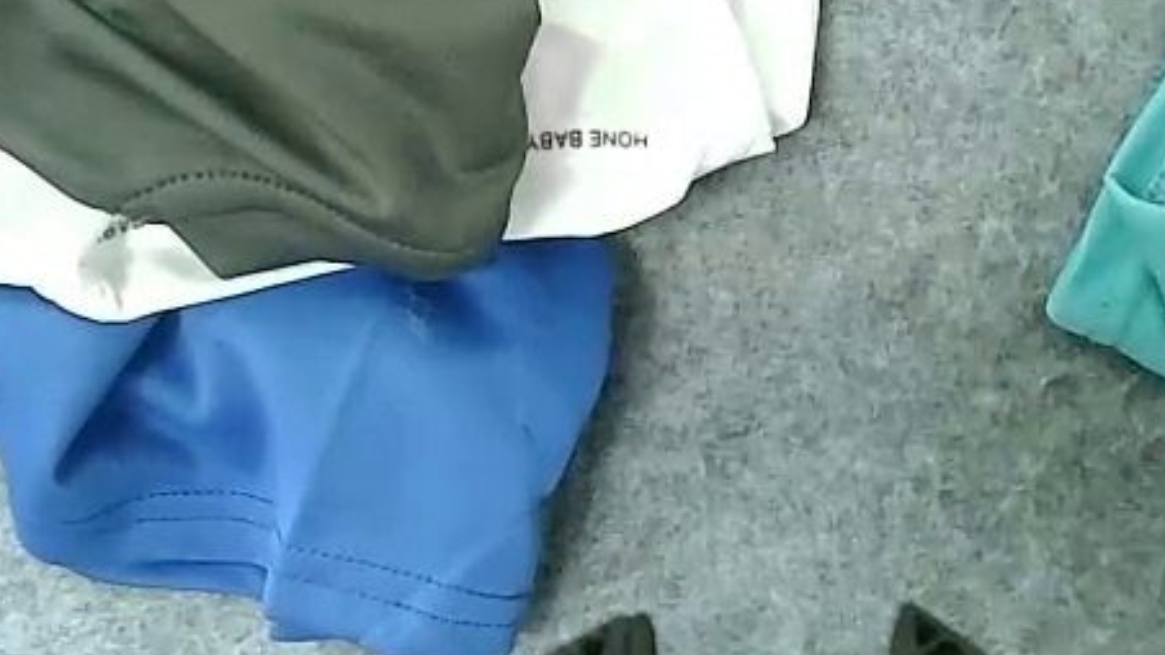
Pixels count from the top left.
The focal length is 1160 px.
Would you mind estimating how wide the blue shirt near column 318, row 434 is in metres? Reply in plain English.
A gripper closing on the blue shirt near column 318, row 434 needs an opening of about 0.072 m.
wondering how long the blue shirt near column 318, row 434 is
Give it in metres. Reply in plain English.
The longest side of the blue shirt near column 318, row 434 is approximately 0.121 m.
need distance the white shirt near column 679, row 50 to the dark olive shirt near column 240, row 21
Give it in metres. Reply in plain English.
From the white shirt near column 679, row 50 to the dark olive shirt near column 240, row 21 it is 0.089 m.
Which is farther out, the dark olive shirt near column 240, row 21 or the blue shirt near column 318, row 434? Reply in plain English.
Of the pair the dark olive shirt near column 240, row 21 and the blue shirt near column 318, row 434, the one farther out is the blue shirt.
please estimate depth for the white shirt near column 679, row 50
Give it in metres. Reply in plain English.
The camera sees the white shirt near column 679, row 50 at a depth of 0.249 m.
